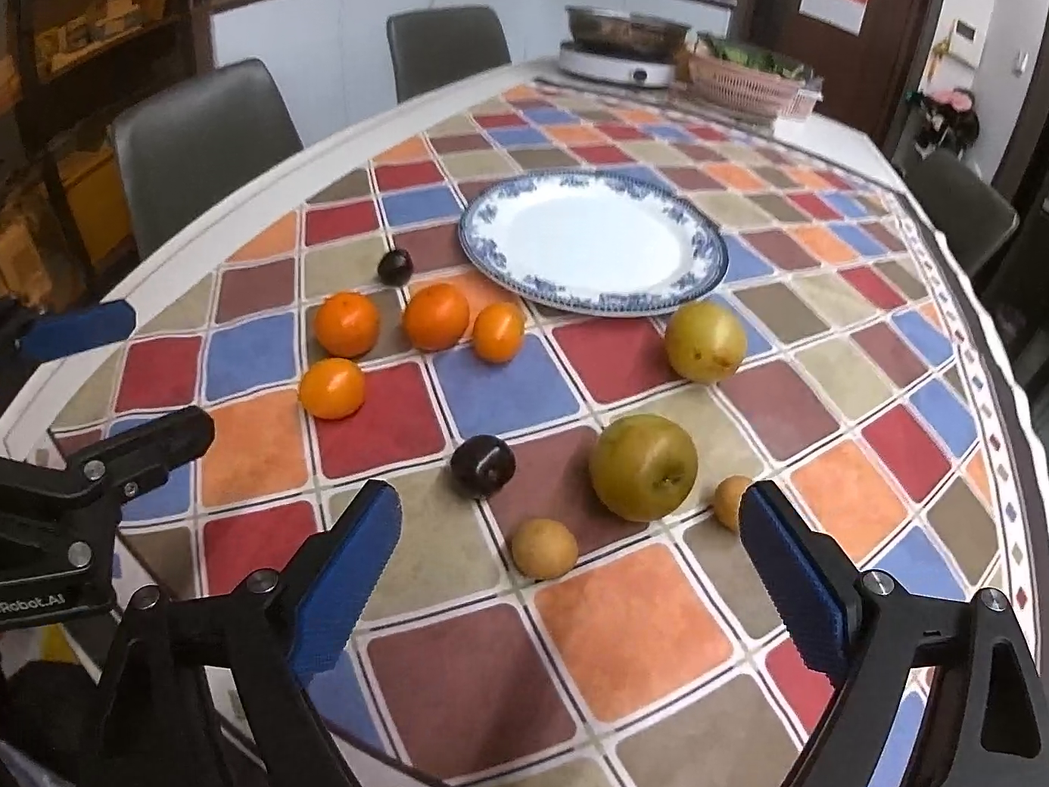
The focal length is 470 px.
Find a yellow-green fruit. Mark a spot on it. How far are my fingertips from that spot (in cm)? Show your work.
Where the fingertips would meet: at (574, 480), depth ≈ 12.9 cm
Yellow-green fruit: at (704, 337), depth ≈ 25.0 cm
Forward = object depth − fingertip depth = 25.0 − 12.9 = 12.1 cm
Right of the fingertips ≈ 7.2 cm
Down from the fingertips ≈ -4.4 cm
Distance = √(forward² + right² + down²) = √(12.1² + 7.2² + (-4.4)²) = 14.8 cm
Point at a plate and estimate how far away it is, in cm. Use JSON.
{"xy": [569, 238], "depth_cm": 37.3}
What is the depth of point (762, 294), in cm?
35.5
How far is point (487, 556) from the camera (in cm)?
19.1
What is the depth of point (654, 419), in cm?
20.1
